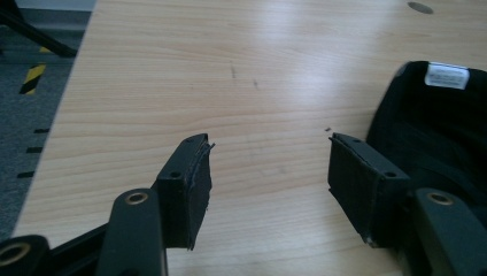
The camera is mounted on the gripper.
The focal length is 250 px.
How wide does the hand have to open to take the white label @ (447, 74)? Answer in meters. 0.018m
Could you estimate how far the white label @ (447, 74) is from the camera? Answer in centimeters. 21.2cm
